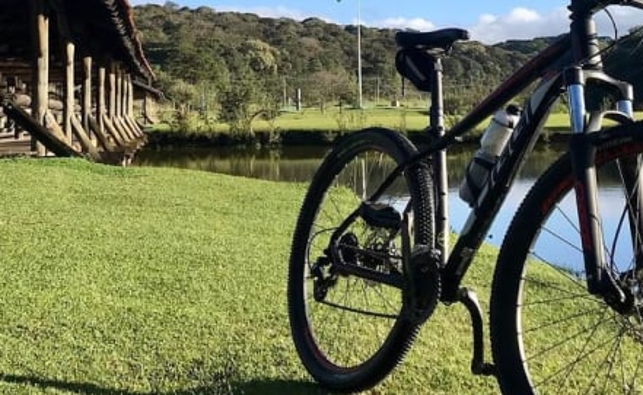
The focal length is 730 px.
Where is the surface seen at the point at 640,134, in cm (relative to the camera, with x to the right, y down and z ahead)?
(78, -15, 177)

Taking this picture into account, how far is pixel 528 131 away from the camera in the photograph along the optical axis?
79.8 inches

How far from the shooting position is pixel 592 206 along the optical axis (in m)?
1.83

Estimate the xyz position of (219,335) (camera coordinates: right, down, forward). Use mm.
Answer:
(-488, 663, 3500)

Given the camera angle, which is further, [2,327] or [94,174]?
[94,174]

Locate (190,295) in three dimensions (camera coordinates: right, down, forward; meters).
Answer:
(-0.77, 0.57, 4.29)

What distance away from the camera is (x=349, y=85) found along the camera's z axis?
198 feet

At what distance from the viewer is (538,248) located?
2.01 meters

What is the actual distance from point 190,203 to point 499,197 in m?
6.97

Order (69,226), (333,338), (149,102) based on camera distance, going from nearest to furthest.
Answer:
(333,338) < (69,226) < (149,102)

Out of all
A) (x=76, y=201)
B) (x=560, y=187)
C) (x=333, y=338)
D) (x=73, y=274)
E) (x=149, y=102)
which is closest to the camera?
(x=560, y=187)

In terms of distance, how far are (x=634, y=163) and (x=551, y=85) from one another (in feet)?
1.00

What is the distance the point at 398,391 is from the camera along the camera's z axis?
2.74 m

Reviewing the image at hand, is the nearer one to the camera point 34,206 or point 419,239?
point 419,239

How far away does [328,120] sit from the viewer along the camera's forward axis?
43951 millimetres

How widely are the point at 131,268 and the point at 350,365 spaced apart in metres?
2.34

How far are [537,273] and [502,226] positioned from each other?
3764 millimetres

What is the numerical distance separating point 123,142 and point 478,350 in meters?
21.7

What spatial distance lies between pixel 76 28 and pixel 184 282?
448 inches

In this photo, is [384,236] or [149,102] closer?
[384,236]

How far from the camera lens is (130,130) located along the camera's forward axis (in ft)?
93.7

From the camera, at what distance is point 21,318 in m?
3.68

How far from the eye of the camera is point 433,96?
2.69m
